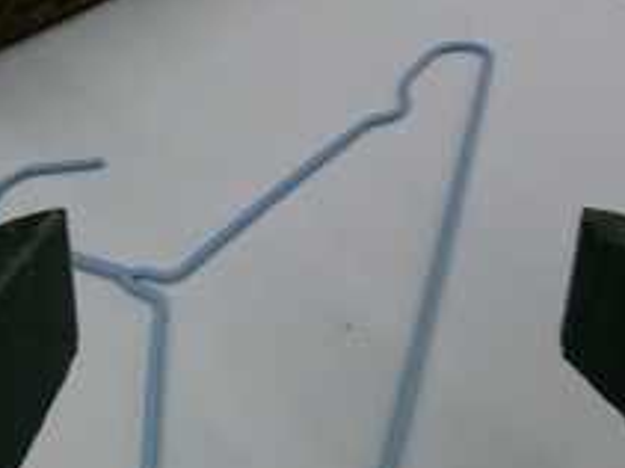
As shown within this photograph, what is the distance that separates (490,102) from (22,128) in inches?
9.19

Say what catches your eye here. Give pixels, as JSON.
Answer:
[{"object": "hanger", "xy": [288, 279]}]

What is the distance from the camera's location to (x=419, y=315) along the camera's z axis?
0.25 metres

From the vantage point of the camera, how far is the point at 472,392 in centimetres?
23.2

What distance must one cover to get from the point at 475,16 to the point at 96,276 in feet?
0.84

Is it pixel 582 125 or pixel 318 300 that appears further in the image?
pixel 582 125

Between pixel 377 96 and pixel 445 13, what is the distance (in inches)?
3.36

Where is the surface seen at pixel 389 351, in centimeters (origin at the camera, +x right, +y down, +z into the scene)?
(2.8, 4.3, 24.1)

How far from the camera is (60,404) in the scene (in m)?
0.22

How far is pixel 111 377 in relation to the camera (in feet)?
0.75

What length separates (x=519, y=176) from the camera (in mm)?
296

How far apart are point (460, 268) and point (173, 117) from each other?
0.509ft

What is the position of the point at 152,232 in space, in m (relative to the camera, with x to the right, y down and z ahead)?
(-0.068, -0.001, 0.271)

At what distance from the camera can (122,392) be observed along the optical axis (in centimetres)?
22.7

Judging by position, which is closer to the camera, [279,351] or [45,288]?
[45,288]

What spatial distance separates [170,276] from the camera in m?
0.26

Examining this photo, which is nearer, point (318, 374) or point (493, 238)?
point (318, 374)

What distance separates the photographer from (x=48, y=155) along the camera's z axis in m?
0.30
